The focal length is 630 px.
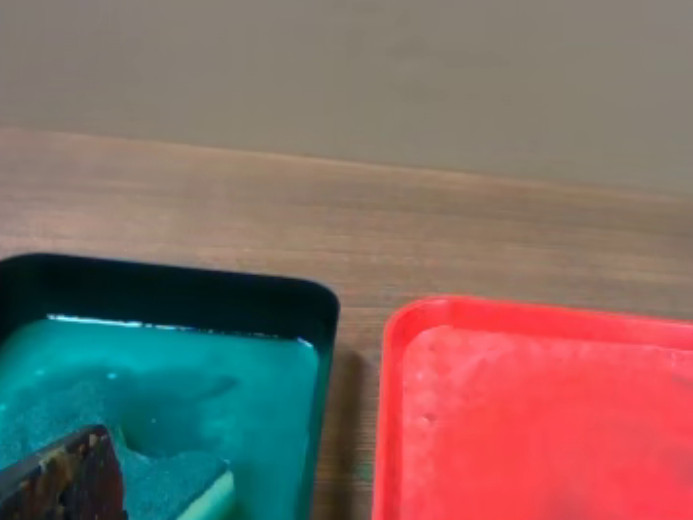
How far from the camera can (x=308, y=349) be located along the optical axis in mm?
375

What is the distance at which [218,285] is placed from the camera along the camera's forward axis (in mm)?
367

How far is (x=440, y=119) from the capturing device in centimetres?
59.6

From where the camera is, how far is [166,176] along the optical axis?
1.846 feet

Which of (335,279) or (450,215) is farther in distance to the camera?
(450,215)

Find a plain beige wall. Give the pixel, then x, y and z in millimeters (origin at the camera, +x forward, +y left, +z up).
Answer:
(438,0), at (538, -81, 226)

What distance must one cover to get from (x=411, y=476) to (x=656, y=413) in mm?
153

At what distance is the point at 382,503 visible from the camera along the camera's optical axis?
0.916 feet

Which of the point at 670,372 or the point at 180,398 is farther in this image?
the point at 670,372

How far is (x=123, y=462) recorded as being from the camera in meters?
0.270

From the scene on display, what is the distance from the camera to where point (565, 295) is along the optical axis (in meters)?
0.448

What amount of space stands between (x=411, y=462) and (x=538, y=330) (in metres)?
0.138

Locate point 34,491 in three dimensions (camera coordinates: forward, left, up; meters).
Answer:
(0.085, 0.038, -0.028)

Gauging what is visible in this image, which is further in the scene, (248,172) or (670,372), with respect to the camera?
(248,172)

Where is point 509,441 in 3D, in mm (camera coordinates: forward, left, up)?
(323, -85, -94)

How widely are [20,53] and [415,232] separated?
37.9cm

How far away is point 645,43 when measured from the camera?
1.785 feet

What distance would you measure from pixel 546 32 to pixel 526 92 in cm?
5.8
